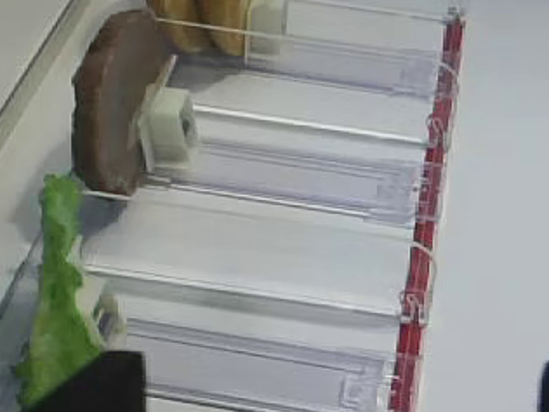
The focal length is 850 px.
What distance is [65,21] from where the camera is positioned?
0.519m

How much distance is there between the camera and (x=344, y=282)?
40.4 centimetres

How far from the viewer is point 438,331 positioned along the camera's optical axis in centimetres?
38.4

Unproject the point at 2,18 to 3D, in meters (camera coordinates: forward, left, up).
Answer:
(0.540, 0.164, 0.114)

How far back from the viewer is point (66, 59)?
516mm

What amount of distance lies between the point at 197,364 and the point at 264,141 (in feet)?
0.465

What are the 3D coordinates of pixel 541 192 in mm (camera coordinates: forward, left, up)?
(438, -141, 7)

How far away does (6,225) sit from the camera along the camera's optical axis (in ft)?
1.424

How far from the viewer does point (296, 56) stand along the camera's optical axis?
1.692 ft

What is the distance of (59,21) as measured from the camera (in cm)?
51.0

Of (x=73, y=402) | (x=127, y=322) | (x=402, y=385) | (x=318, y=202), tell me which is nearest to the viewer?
(x=73, y=402)

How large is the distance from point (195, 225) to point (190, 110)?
0.191ft

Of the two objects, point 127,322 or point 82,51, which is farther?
point 82,51

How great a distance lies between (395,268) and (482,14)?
8.51 inches

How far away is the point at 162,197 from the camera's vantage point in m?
0.442

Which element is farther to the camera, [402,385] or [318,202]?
[318,202]

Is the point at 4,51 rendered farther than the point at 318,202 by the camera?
Yes

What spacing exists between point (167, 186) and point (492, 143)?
178 millimetres

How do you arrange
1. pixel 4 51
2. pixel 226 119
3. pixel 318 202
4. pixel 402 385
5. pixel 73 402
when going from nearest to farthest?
pixel 73 402 → pixel 402 385 → pixel 318 202 → pixel 226 119 → pixel 4 51

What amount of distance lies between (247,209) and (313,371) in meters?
0.100

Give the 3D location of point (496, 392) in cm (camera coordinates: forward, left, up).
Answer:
(36.2, -9.7, -8.1)

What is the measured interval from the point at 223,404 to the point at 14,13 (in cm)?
30.3

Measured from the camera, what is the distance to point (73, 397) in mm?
103
